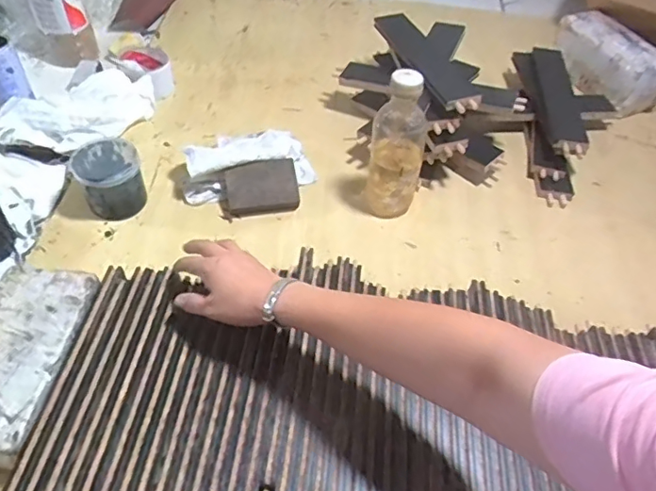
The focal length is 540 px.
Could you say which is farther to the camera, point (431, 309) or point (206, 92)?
point (206, 92)

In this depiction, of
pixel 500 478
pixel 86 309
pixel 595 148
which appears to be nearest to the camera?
pixel 500 478

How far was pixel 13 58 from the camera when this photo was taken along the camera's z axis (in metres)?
0.861

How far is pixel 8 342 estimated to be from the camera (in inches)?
21.70

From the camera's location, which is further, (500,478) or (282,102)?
(282,102)

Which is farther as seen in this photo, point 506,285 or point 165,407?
point 506,285

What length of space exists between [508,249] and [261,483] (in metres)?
0.476

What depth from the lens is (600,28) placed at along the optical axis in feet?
3.335

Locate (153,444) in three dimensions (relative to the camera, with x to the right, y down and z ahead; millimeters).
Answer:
(-163, 186, 503)

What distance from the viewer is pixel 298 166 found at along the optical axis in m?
0.852

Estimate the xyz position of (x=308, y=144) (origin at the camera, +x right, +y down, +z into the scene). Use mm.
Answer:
(-31, -165, 892)

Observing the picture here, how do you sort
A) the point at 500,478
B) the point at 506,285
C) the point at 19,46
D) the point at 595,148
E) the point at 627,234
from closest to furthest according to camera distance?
1. the point at 500,478
2. the point at 506,285
3. the point at 627,234
4. the point at 595,148
5. the point at 19,46

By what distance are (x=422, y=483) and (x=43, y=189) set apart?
2.145ft

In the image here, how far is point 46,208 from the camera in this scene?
778 millimetres

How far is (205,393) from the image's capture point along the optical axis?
53.7 centimetres

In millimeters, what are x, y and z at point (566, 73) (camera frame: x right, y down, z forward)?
(462, -331, 1030)

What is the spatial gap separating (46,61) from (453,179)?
77.9 centimetres

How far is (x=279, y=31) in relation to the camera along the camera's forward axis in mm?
1135

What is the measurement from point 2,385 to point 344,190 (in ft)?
1.653

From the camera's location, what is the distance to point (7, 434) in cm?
49.0

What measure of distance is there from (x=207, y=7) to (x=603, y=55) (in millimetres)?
799

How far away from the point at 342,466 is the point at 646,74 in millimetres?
917

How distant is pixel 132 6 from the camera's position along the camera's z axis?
1.160 m
